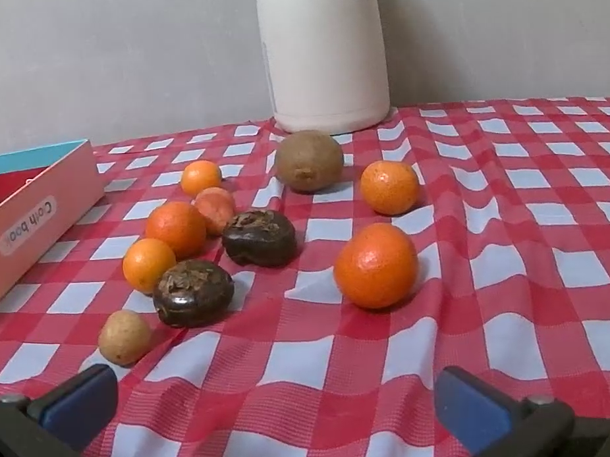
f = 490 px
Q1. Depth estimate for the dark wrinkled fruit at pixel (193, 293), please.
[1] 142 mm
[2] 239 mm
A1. 2

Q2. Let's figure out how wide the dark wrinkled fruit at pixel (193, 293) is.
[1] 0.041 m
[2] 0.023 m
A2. 1

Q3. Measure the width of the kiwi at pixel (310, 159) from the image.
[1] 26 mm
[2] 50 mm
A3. 2

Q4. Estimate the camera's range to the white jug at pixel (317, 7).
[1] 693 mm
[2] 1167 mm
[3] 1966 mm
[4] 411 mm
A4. 4

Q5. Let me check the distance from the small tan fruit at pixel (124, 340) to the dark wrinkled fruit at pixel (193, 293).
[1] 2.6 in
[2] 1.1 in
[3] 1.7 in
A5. 3

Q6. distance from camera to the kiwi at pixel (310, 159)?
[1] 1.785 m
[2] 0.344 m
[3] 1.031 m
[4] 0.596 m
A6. 2

